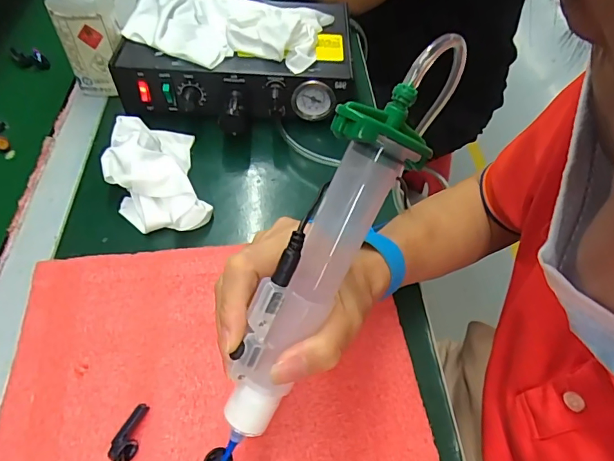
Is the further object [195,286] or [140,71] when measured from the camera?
[140,71]

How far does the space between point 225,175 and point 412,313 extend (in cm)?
22.7

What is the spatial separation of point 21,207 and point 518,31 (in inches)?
32.88

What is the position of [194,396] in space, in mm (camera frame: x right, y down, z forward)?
(-73, 109, 296)

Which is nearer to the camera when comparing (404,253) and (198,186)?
(404,253)

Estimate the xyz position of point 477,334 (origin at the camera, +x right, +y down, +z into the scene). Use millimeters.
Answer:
(170, 104, 438)

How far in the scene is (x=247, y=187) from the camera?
0.430 m

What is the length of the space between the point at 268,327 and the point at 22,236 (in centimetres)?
27.8

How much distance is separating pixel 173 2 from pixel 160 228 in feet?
0.881

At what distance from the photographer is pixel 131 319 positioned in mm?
330

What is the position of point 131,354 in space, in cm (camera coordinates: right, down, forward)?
(-12.0, 8.6, 31.4)

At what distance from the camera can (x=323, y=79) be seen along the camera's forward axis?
44.2cm

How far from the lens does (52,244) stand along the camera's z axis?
38.2 cm

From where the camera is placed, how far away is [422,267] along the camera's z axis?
13.12 inches

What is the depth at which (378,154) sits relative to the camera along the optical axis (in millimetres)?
189

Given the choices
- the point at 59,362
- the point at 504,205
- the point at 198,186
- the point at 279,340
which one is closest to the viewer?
the point at 279,340

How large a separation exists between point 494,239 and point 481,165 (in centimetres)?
66.1

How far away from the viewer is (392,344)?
0.323 m

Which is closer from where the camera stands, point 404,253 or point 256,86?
point 404,253

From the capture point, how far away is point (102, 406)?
11.45 inches

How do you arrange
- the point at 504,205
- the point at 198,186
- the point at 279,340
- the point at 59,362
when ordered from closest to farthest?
1. the point at 279,340
2. the point at 59,362
3. the point at 504,205
4. the point at 198,186

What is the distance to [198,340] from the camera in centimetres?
32.1

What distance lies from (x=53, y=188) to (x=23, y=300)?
0.116m
